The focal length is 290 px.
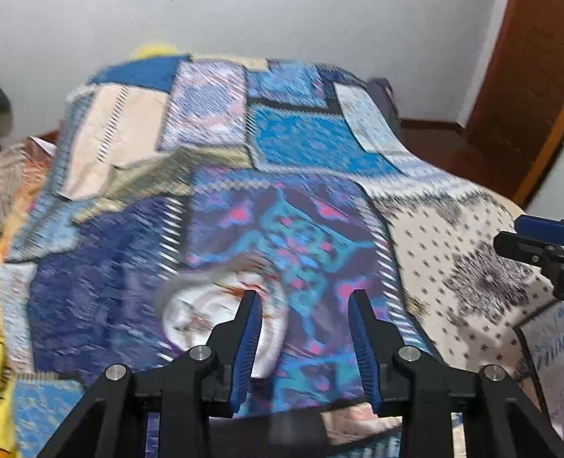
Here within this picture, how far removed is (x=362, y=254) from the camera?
0.260 metres

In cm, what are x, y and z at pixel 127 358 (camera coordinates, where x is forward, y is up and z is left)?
(17.9, -9.6, 11.8)

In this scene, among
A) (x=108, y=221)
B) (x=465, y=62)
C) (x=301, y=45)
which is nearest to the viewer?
(x=108, y=221)

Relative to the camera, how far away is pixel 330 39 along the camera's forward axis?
1211 mm

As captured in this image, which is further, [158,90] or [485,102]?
[485,102]

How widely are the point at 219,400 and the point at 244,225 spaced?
0.677 feet

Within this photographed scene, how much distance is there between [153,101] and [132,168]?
0.189m

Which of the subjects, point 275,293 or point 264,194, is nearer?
point 275,293

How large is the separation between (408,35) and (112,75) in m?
1.517

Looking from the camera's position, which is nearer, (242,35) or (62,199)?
(62,199)

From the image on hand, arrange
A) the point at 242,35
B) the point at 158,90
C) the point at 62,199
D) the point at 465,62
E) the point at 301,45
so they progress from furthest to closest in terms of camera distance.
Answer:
the point at 465,62, the point at 301,45, the point at 242,35, the point at 158,90, the point at 62,199

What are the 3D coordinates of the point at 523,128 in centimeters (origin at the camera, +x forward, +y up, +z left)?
(124.5, 62.4, -147.1)

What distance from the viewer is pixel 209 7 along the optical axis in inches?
37.85

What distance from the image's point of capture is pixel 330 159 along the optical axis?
0.470 m

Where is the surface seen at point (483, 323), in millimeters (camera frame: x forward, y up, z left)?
(222, -94, -194)

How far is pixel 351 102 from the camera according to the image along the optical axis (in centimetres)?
64.6

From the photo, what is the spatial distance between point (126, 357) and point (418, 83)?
1.941 meters

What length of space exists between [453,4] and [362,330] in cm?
196.2

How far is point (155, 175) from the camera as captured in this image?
0.344 meters

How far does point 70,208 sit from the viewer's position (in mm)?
310

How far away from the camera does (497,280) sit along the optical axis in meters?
0.242

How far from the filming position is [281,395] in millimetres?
174

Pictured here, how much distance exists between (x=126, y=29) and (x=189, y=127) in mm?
950
